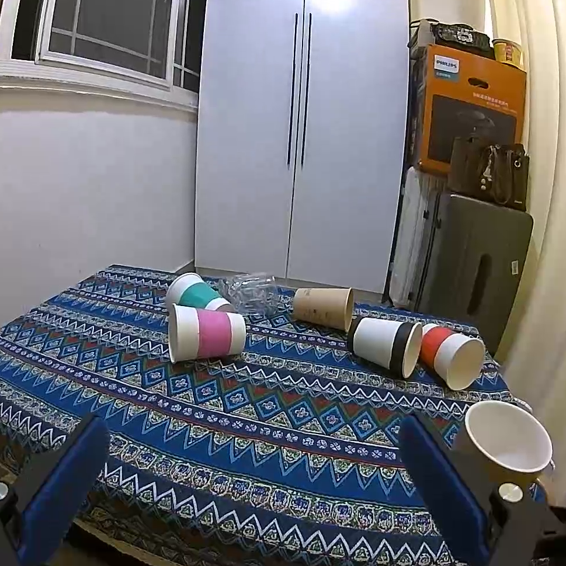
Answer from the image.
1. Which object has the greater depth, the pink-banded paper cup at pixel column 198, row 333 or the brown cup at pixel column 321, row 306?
The brown cup
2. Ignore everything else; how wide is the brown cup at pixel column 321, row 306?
Approximately 5.7cm
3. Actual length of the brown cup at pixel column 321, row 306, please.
Approximately 9.4cm
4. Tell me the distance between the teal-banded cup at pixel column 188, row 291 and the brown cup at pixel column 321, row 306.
Approximately 20.2cm
